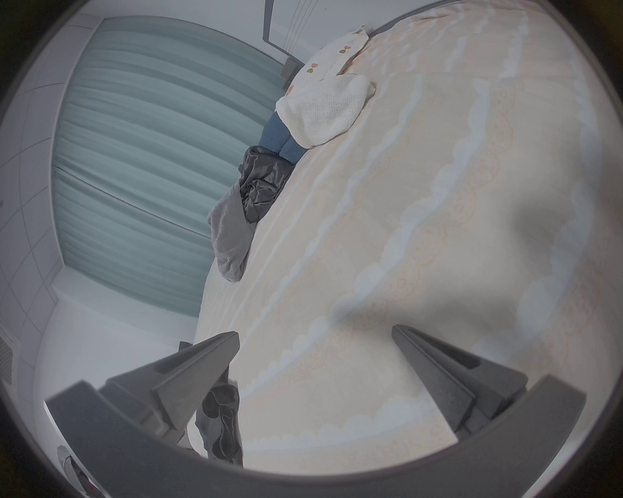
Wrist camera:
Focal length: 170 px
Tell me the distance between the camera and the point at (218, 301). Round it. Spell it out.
Fifty-four centimetres.
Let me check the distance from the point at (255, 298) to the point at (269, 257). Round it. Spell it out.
Seven centimetres.
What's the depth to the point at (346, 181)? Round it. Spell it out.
Seventeen centimetres.
